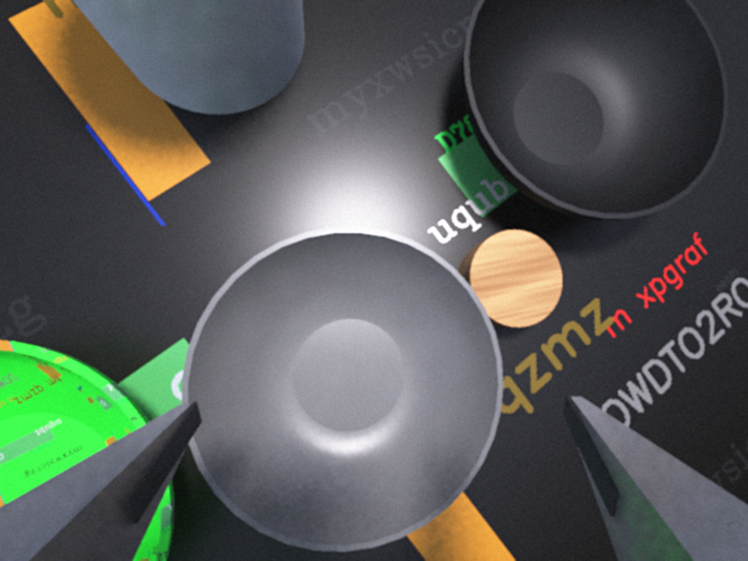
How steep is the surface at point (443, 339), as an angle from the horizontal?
41°

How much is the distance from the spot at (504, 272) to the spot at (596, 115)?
14.8 centimeters

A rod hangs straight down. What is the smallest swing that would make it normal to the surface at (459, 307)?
60°

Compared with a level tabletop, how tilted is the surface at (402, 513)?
65°

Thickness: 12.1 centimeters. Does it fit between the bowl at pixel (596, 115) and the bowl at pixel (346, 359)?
No

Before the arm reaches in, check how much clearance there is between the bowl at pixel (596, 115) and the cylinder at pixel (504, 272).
1.8 centimeters

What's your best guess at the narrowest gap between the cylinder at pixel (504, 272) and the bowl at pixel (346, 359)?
0.9 centimeters

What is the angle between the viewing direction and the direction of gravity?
8°

